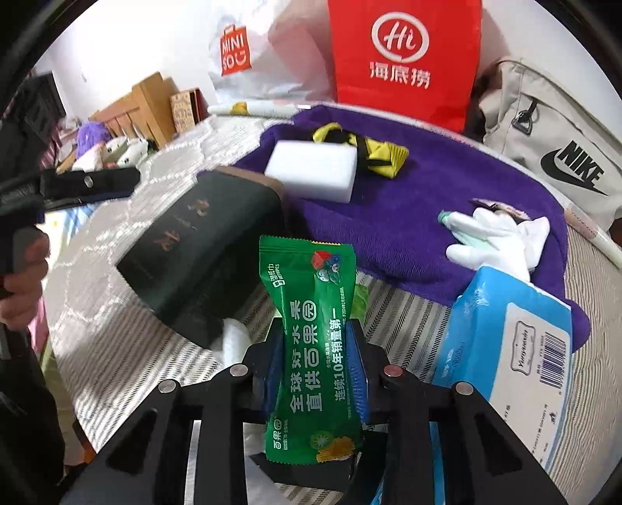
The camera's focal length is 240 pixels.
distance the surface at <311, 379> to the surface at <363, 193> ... 184mm.
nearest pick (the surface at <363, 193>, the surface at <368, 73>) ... The surface at <363, 193>.
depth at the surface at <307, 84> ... 333mm.
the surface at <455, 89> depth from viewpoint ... 233mm.
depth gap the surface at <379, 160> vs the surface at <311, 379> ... 126mm.
